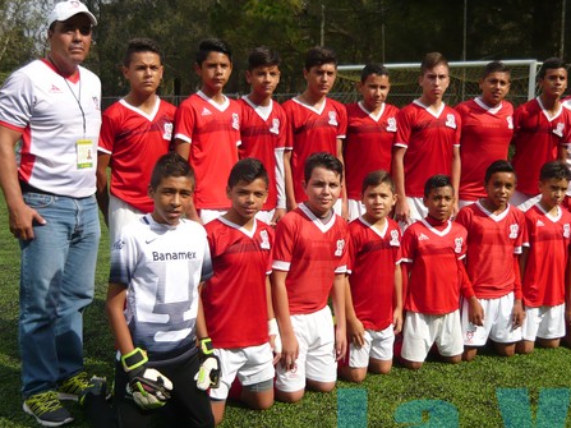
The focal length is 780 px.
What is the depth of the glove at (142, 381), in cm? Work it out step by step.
Opposite edges: (121, 354), (164, 405)
True size: about 24.1 cm
Apparent size = sqrt((164 - 121)^2 + (405 - 354)^2) = 67 px
Depth = focal length * true size / apparent size = 780 * 24.1 / 67 = 280.6 cm
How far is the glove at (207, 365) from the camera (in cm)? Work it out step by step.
Opposite edges: (210, 339), (204, 391)
True size: about 20.7 cm
Apparent size = sqrt((210 - 204)^2 + (391 - 339)^2) = 52 px
Depth = focal length * true size / apparent size = 780 * 20.7 / 52 = 310.5 cm
